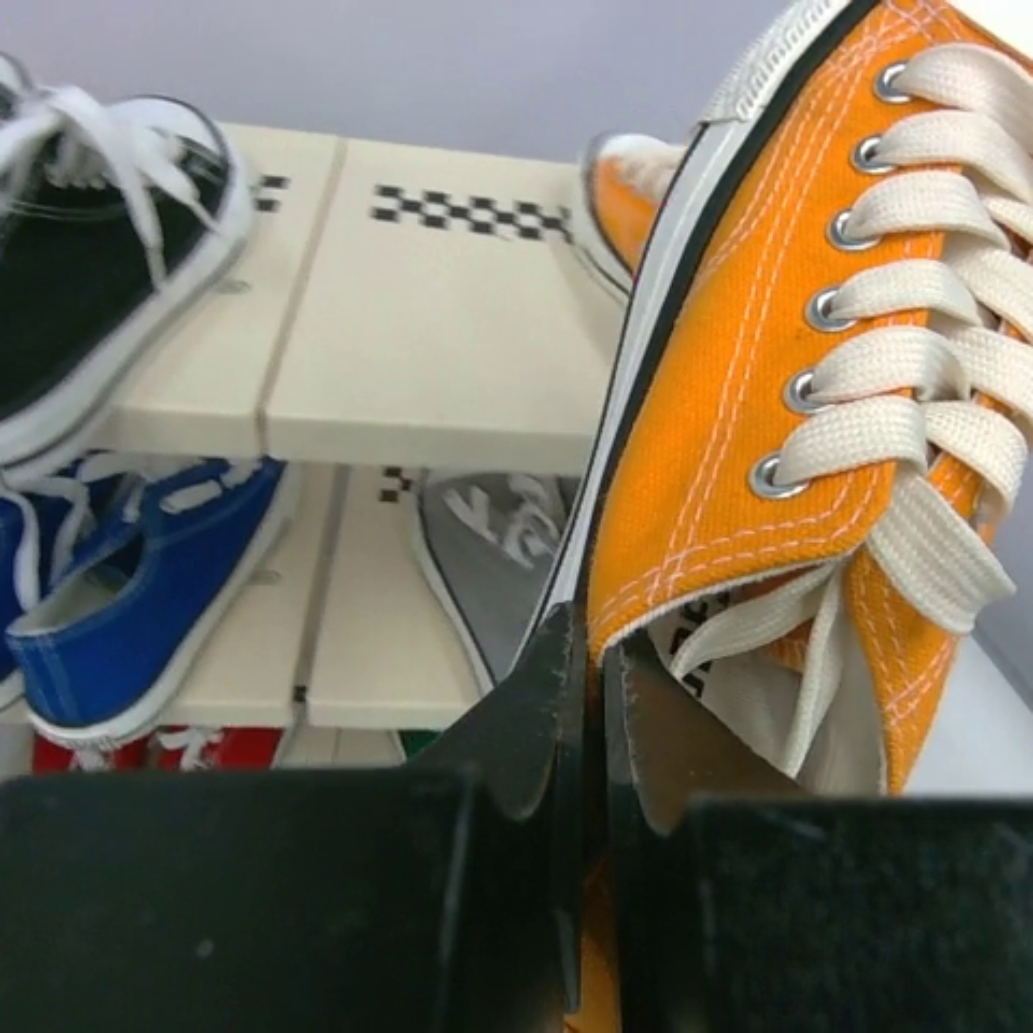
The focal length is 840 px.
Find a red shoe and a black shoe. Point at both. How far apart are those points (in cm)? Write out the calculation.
Red shoe: at (196, 747), depth ≈ 57.2 cm
Black shoe: at (119, 205), depth ≈ 31.1 cm
Difference across the image ≈ 29.0 cm
Depth difference = 57.2 - 31.1 = 26.1 cm
Total distance = √(difference across the image² + depth difference²) = √(29.0² + 26.1²) = 39.0 cm
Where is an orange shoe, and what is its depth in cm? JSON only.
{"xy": [889, 214], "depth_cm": 13.7}
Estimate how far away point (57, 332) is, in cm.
26.5
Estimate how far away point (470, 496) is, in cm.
51.8
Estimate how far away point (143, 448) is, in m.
0.31
